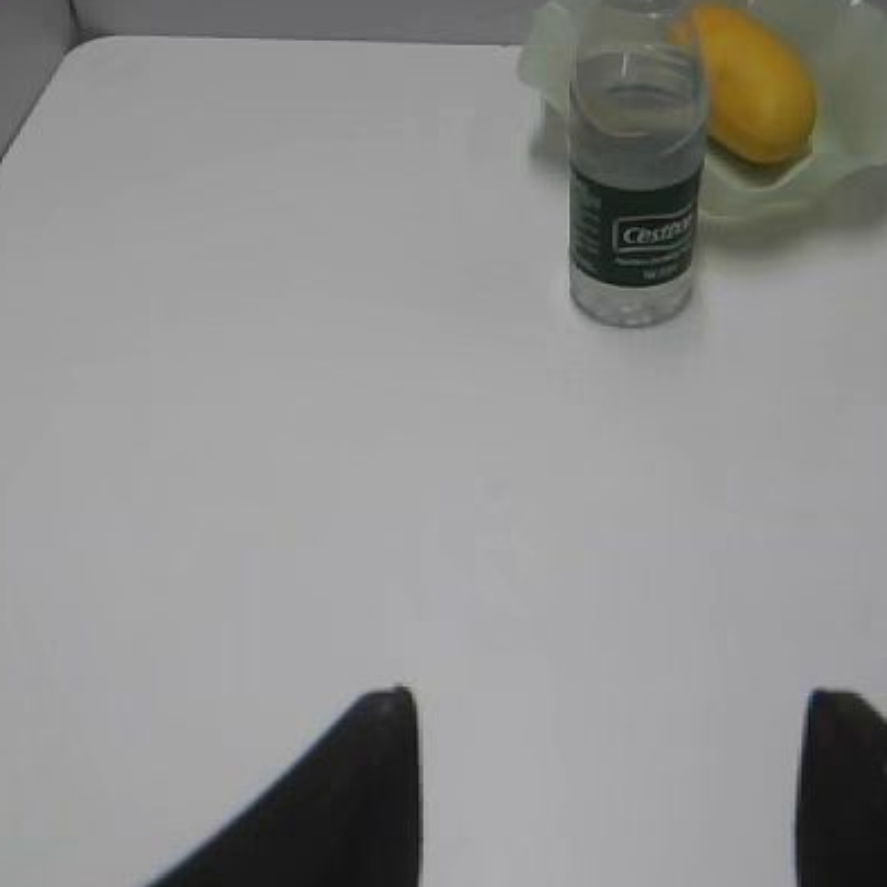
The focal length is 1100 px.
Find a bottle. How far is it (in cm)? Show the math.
Position in the image: (640, 86)
Opposite edges: (570, 149), (703, 149)
Size in the image = 703 - 570 = 133 px
True size ~ 5.5 cm
Distance = focal length * true size / size in the image = 1100 * 5.5 / 133 = 45.5 cm
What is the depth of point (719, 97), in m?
0.583
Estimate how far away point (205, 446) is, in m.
0.462
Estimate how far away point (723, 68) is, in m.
0.582
